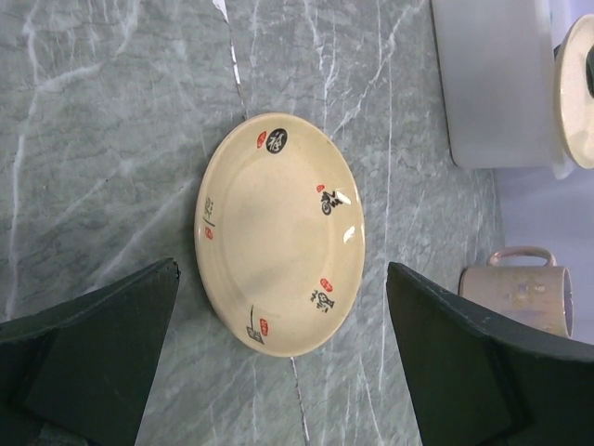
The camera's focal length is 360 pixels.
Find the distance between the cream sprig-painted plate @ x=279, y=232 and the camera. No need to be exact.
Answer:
That's 23 centimeters.
